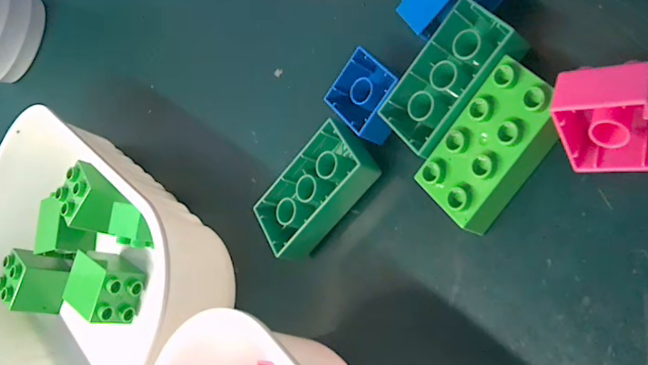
Guess the length of the green brick at (500,137). (in inches) Just the number.
2.4
I'd like the distance from the camera to the long green lego at (475,39). (in inches) Just the number.
10.5
What distance separates the green brick at (500,137) from the camera in inches? Just the number.
9.6
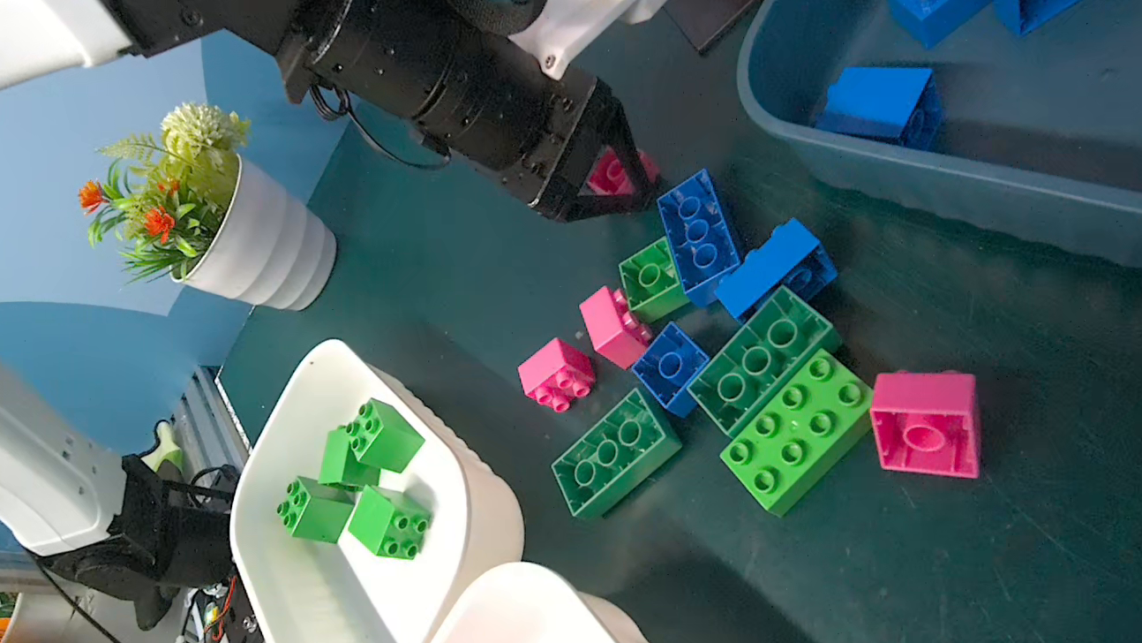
I'd like the distance from the camera to the green brick at (631,439). (in inches) Just the number.
12.2
What distance separates the small pink lego at (925,417) from the camera in inches? Just the number.
8.6
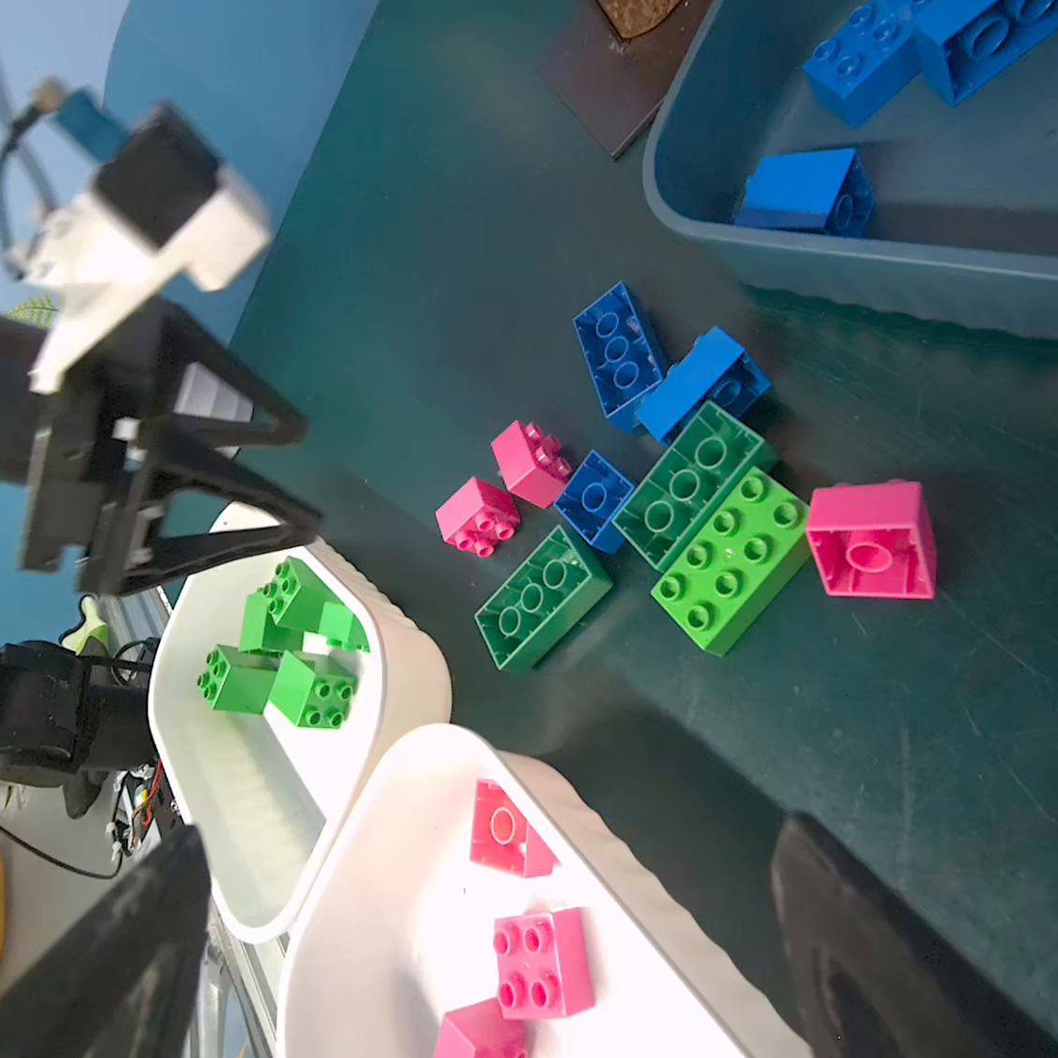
I'd like the distance from the camera to the blue brick at (626,363). (in inches) Just the number.
11.8
What distance separates the green brick at (558,582) from the camera in inches? Just the number.
11.8
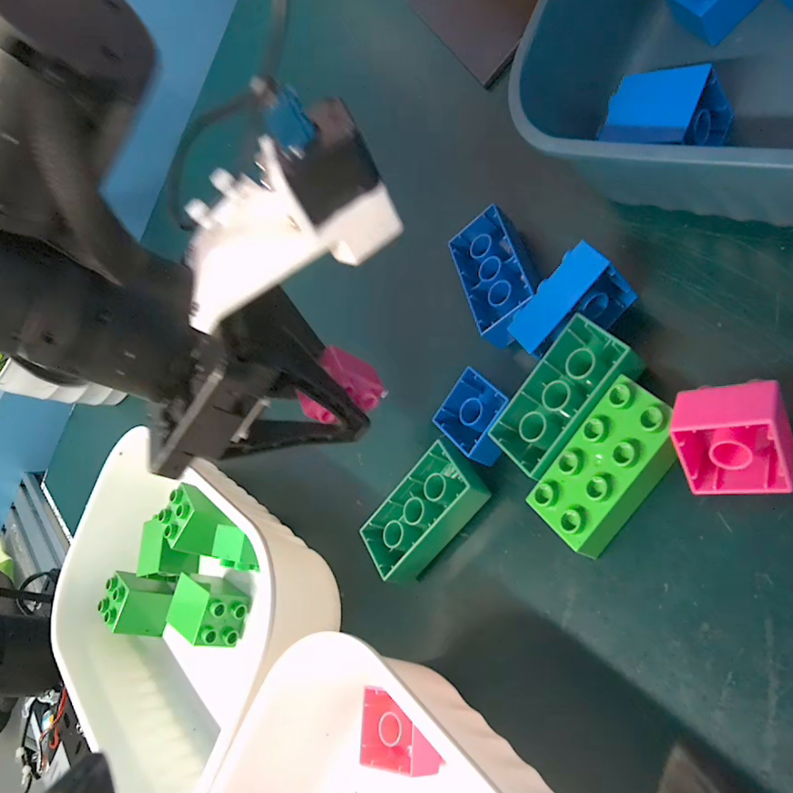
I'd like the distance from the camera to the green brick at (616,458). (in inches) Just the number.
9.4
What distance separates the blue brick at (476,401) from the camera in inches? Just the number.
11.5
